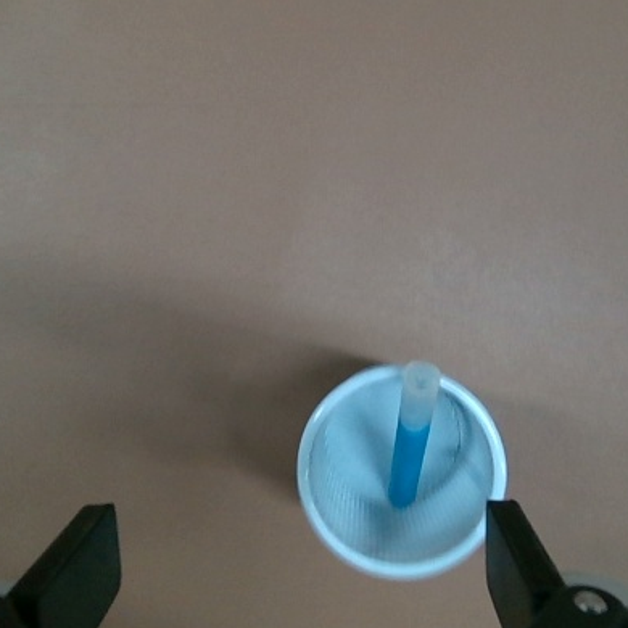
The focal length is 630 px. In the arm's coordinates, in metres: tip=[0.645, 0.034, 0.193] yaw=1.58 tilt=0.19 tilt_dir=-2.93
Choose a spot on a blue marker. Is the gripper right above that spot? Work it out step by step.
Blue marker: pixel (421, 390)
Going straight down, the gripper lands at: (335, 412)
Gap right in the picture: about 0.039 m
Gap up in the picture: about 0.023 m
Picture right, in the arm's axes = (cos(yaw), sin(yaw)) = (cos(1.58), sin(1.58)) = (-0.009, 1.000)
Picture up, in the arm's axes = (-sin(yaw), cos(yaw)) = (-1.000, -0.009)
Move = gap right * picture right + gap up * picture up = 0.039 * (-0.009, 1.000) + 0.023 * (-1.000, -0.009) = (-0.023, 0.039) m
Target = tip + move = (0.645, 0.034) + (-0.023, 0.039) = (0.622, 0.073) m
Distance to move = sqrt((-0.023)^2 + 0.039^2) = 0.045 m
Lined up (within 0.02 m)? 0.045 >= 0.02, so no
